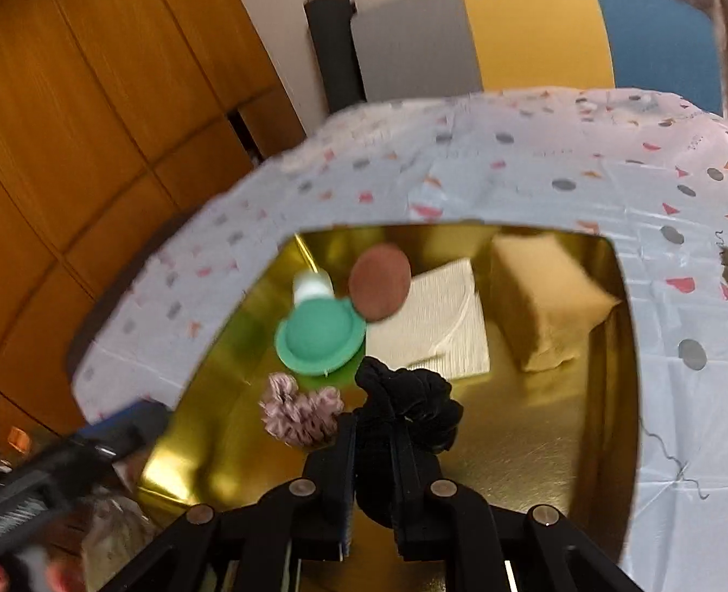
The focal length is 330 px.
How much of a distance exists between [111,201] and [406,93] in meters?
0.919

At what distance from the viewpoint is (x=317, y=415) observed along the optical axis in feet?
0.680

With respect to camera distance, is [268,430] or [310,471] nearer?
[310,471]

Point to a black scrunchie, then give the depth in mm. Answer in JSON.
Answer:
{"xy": [404, 401], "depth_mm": 112}

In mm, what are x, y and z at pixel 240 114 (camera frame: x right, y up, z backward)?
(-475, 721, -1100)

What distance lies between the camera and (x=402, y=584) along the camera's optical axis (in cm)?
12.9

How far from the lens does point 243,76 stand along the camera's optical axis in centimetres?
107.9

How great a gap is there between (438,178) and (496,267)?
23.7cm

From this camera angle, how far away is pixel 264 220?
0.506 m

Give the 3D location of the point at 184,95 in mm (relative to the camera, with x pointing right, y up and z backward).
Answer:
(-611, 715, -878)

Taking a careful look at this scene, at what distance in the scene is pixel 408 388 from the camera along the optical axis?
116mm

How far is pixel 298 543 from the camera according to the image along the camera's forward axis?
0.194ft

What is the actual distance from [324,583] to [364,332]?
0.176 m

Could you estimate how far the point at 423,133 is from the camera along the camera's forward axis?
539 mm

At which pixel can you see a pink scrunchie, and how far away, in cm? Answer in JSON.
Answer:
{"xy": [301, 409], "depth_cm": 21.1}

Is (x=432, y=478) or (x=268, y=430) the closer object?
(x=432, y=478)

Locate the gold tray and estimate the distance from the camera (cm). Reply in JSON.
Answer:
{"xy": [551, 444], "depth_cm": 15.7}

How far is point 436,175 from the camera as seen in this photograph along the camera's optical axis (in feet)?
1.323

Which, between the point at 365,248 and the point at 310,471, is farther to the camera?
the point at 365,248

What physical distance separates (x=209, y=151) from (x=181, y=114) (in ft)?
0.611
